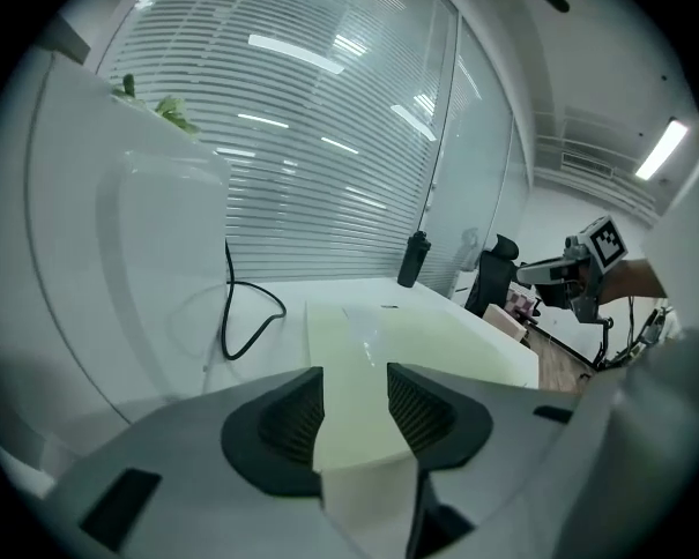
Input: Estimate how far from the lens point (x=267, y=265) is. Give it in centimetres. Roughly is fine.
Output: 44 cm.
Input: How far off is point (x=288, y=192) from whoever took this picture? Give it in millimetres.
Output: 392 mm.
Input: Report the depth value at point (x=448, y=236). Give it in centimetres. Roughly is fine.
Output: 89 cm.
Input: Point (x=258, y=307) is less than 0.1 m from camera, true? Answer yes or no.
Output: No.
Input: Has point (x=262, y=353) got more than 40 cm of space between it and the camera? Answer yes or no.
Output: No.
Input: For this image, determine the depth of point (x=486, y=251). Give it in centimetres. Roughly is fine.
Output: 119 cm.
